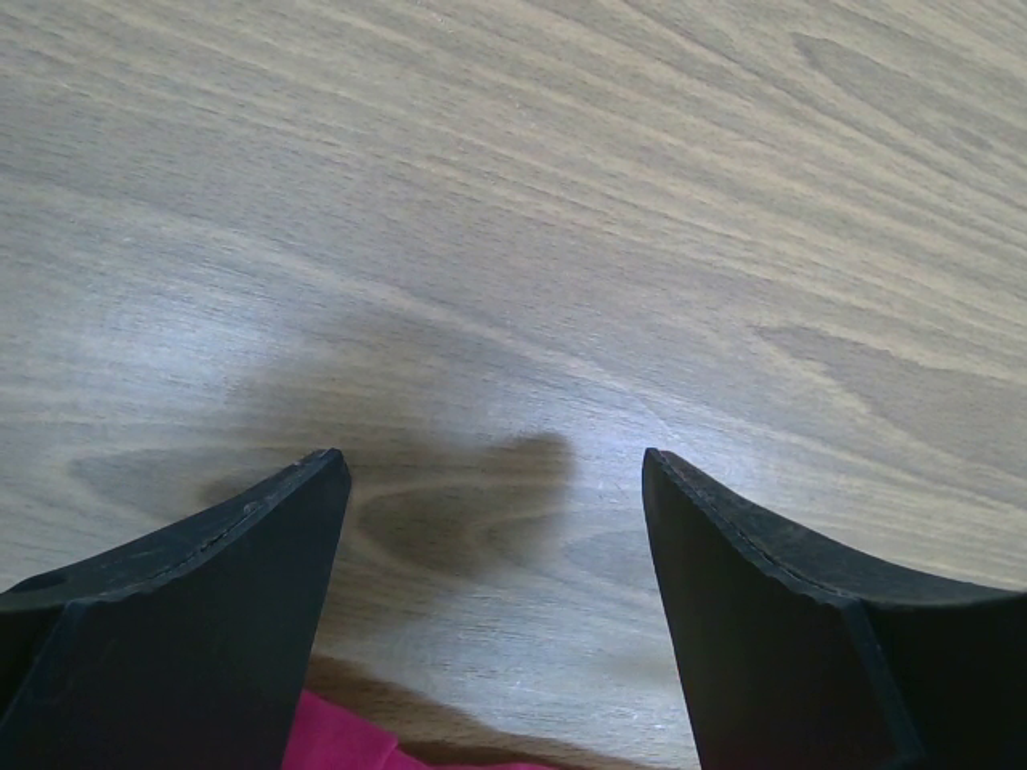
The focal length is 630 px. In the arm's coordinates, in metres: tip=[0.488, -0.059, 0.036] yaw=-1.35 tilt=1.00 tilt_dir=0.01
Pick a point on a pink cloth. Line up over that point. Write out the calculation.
Pink cloth: pixel (329, 738)
Going straight down, the gripper lands at: (477, 460)
Offset right in the picture ≈ -0.036 m
Offset up in the picture ≈ -0.062 m
Picture right, in the arm's axes = (cos(yaw), sin(yaw)) = (cos(-1.35), sin(-1.35)) = (0.219, -0.976)
Picture up, in the arm's axes = (-sin(yaw), cos(yaw)) = (0.976, 0.219)
Move = offset right × picture right + offset up × picture up = -0.036 × (0.219, -0.976) + (-0.062) × (0.976, 0.219) = (-0.068, 0.022) m
Target = tip + move = (0.488, -0.059) + (-0.068, 0.022) = (0.420, -0.037) m
Distance to move = √((-0.068)² + 0.022²) = 0.071 m
Lined up before moving (within 0.02 m)? 0.071 ≥ 0.02, so no
